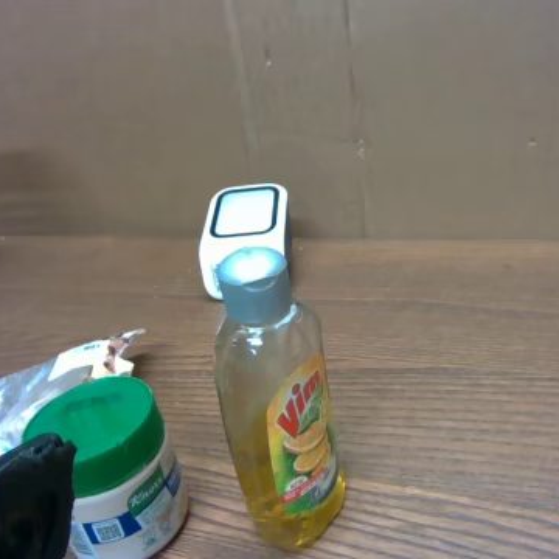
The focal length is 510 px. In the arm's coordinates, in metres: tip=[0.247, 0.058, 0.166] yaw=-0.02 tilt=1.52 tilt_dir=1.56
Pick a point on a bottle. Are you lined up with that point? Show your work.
Bottle: at (272, 388)
Where the gripper would land if lowered vertically: below the picture
Offset right in the picture: about -0.036 m
Offset up in the picture: about 0.109 m
Picture right, in the arm's axes = (cos(yaw), sin(yaw)) = (cos(-0.02), sin(-0.02)) = (1.000, -0.020)
Picture up, in the arm's axes = (-sin(yaw), cos(yaw)) = (0.020, 1.000)
Move = offset right * picture right + offset up * picture up = -0.036 * (1.000, -0.020) + 0.109 * (0.020, 1.000) = (-0.034, 0.110) m
New position = tip + move = (0.247, 0.058) + (-0.034, 0.110) = (0.213, 0.168) m
Length of the move = sqrt((-0.034)^2 + 0.110^2) = 0.115 m
Lined up (within 0.02 m)? 0.115 >= 0.02, so no
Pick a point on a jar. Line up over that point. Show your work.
Jar: at (103, 416)
Where the gripper would land if lowered vertically: below the picture
Offset right in the picture: about -0.132 m
Offset up in the picture: about 0.126 m
Picture right, in the arm's axes = (cos(yaw), sin(yaw)) = (cos(-0.02), sin(-0.02)) = (1.000, -0.020)
Picture up, in the arm's axes = (-sin(yaw), cos(yaw)) = (0.020, 1.000)
Move = offset right * picture right + offset up * picture up = -0.132 * (1.000, -0.020) + 0.126 * (0.020, 1.000) = (-0.129, 0.129) m
New position = tip + move = (0.247, 0.058) + (-0.129, 0.129) = (0.118, 0.187) m
Length of the move = sqrt((-0.129)^2 + 0.129^2) = 0.182 m
Lined up before the move (within 0.02 m)? 0.182 >= 0.02, so no
